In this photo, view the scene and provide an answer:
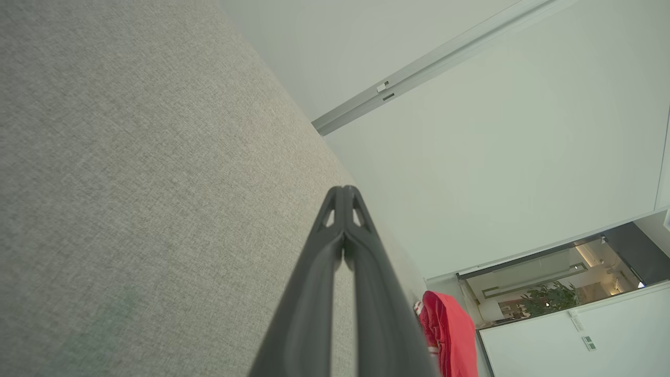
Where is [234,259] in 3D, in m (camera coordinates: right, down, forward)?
(-0.079, 0.062, 0.198)

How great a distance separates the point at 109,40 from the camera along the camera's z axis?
17.6cm

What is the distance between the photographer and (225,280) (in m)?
0.19

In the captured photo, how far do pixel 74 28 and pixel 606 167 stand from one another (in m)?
1.31

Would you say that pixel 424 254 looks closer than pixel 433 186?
No

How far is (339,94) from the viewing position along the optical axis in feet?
2.42

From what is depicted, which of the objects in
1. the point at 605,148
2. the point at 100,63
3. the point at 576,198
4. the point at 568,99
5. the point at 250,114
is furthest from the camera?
the point at 576,198

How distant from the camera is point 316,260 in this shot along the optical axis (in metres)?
0.07

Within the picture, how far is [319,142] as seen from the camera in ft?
1.48

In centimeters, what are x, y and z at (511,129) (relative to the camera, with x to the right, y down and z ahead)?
(54.6, -15.8, 78.5)

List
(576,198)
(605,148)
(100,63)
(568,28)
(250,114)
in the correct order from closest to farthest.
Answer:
(100,63)
(250,114)
(568,28)
(605,148)
(576,198)

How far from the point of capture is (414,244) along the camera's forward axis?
3.735 ft

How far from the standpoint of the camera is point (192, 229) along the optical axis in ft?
0.59

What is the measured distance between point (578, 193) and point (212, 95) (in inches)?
48.48

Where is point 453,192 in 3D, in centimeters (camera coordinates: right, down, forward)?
(44.0, 4.8, 94.8)

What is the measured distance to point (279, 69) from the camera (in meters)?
0.70

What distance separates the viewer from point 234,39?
1.104 ft

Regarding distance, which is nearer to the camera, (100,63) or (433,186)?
(100,63)

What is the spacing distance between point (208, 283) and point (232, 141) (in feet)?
0.42

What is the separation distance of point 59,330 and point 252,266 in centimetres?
11.7

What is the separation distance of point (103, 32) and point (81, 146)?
0.314 feet

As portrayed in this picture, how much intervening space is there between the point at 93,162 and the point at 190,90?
0.11 metres

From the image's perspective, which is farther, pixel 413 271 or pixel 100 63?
pixel 413 271
